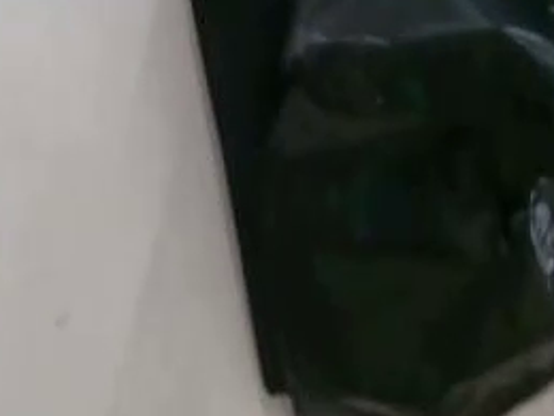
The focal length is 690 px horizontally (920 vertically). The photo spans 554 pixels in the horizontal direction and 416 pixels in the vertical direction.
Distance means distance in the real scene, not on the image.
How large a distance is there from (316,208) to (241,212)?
4.7cm

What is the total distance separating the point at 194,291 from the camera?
1.446ft

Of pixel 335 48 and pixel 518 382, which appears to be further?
pixel 518 382

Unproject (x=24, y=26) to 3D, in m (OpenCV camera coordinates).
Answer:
(-0.133, -0.071, 0.351)

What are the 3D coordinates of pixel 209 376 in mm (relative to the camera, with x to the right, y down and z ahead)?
(-45, 85, 463)

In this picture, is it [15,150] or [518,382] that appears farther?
[518,382]

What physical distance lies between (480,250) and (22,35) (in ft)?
0.921

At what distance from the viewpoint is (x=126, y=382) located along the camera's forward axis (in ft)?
1.434

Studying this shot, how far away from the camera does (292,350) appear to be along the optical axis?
1.436ft

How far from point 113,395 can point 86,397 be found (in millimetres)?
18

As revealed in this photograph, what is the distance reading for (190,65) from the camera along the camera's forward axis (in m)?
0.398

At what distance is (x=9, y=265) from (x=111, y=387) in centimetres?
9.3

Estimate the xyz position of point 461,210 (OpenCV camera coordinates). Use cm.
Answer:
(10.6, 0.1, 41.5)

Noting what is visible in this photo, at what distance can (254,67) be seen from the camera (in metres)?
0.386

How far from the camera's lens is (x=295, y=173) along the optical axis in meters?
0.393

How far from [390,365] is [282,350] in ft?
0.229

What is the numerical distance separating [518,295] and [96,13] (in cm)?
29.0

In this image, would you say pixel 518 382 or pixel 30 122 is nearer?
pixel 30 122

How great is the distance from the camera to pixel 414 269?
42.7 centimetres

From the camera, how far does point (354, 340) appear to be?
0.439 meters

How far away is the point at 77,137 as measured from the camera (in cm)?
38.0
